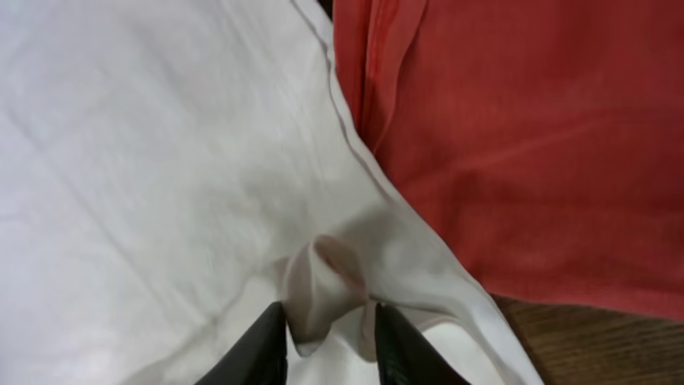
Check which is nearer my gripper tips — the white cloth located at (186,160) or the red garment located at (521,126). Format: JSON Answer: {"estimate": "red garment"}
